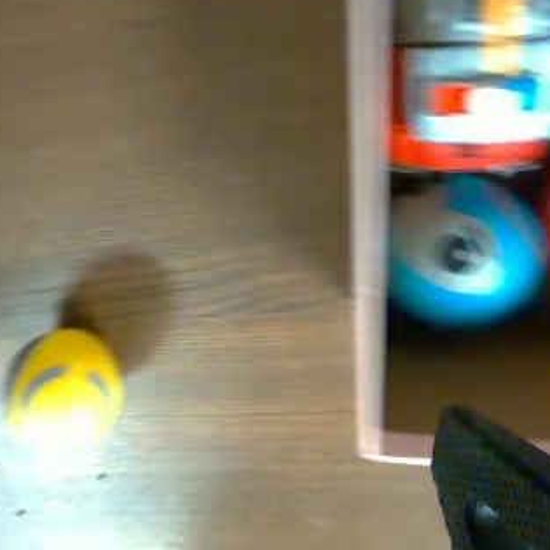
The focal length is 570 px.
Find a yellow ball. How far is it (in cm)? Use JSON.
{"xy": [65, 391], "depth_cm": 26.6}
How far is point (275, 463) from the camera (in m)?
0.32
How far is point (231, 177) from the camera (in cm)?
26.6
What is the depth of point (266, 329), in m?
0.29
